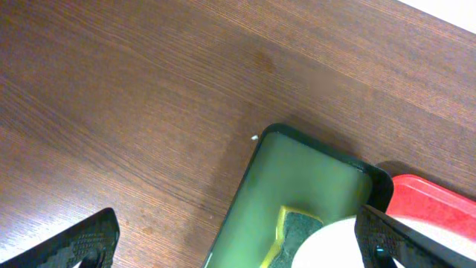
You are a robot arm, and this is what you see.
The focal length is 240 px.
The lateral shift required before the jaws line up with the green tray at (x=297, y=179) is eight centimetres right.
The forward distance from the fingertips along the gripper's axis to the green tray at (x=297, y=179) is twenty-one centimetres.
